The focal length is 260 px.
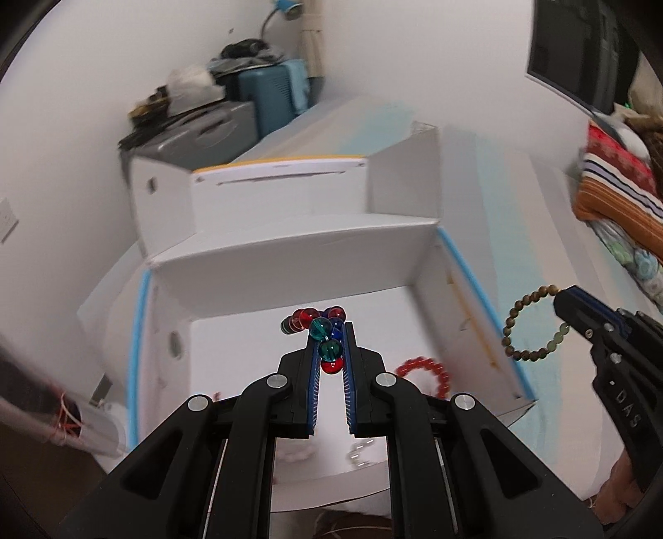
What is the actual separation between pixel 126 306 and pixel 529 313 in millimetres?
681

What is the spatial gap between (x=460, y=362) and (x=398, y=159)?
30.6 centimetres

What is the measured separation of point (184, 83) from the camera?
1.673ft

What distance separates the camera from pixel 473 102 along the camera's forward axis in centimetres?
83.5

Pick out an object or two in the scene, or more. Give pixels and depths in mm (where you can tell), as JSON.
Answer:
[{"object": "red bead bracelet", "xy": [427, 366]}, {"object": "white cardboard box", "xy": [290, 265], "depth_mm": 283}, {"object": "glass-bead bracelet", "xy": [319, 328]}, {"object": "brown wooden-bead bracelet", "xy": [520, 328]}]

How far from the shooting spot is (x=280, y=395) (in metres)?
0.071

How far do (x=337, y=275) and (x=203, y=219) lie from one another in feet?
0.945

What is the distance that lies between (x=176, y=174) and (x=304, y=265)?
261 millimetres

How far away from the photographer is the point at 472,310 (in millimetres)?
240

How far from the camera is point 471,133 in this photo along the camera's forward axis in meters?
0.909

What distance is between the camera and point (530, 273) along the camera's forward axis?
0.411m

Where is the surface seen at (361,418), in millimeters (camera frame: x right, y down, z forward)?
(9, 41, 63)

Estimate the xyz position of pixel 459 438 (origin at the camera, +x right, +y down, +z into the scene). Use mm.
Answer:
(34, 43, 50)

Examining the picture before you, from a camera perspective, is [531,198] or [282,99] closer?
[531,198]

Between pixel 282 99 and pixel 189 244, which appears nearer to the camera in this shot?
pixel 189 244

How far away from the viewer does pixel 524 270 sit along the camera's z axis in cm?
41.7

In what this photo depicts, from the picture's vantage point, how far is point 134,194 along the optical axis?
0.202m

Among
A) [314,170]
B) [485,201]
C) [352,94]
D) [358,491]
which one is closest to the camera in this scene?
[358,491]
